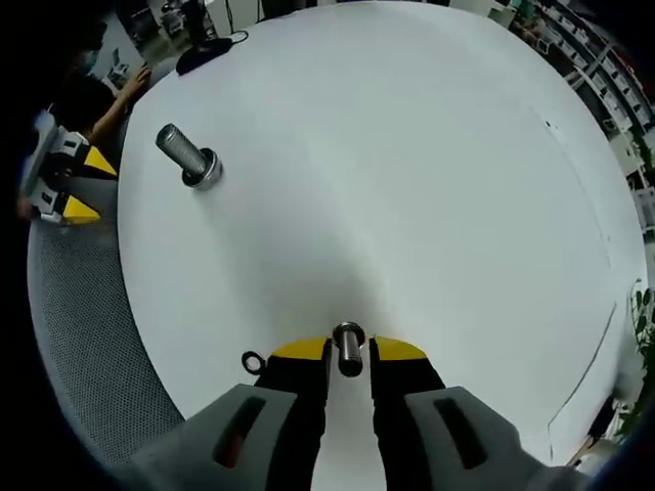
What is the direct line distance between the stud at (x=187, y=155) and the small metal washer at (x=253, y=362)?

Approx. 158 millimetres

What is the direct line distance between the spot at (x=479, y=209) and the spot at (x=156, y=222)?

Approx. 295 millimetres

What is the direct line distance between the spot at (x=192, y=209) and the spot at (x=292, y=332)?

Approx. 133 millimetres

